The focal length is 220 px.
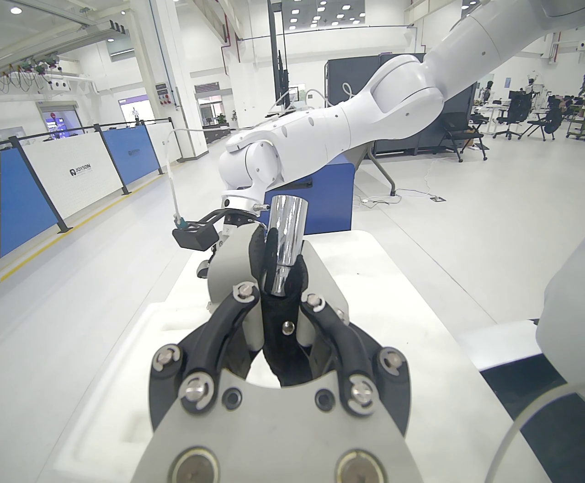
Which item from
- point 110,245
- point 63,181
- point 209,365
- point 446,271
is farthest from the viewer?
point 63,181

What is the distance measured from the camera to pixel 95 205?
11.801 ft

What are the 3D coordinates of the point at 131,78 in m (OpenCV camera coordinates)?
(-3.631, -4.099, 5.039)

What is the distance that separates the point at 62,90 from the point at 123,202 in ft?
11.399

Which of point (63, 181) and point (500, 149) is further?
point (500, 149)

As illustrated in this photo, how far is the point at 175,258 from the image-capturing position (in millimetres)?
1884

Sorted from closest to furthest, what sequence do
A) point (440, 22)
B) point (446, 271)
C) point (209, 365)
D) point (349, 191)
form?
point (209, 365) < point (349, 191) < point (446, 271) < point (440, 22)

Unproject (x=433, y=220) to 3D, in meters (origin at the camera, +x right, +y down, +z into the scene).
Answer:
(1.440, -0.236, 1.994)

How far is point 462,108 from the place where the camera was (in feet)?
11.589

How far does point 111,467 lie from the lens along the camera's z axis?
23.6cm

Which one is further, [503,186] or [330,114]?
[503,186]

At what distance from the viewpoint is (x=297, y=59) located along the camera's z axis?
5.572m

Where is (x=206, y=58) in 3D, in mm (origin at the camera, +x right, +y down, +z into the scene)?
(-2008, -5161, 5745)

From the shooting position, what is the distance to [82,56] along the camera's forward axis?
474.6 cm

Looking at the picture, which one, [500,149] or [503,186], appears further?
[500,149]

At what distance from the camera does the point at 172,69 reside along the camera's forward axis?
14.327 ft

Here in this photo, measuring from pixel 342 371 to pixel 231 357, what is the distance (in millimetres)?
40

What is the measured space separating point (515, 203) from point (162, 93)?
6414 mm

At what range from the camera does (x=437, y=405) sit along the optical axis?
0.286 metres

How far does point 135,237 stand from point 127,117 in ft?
16.214

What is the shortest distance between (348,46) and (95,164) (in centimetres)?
650.8

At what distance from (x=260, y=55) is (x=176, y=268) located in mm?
6830

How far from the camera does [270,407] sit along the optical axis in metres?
0.058
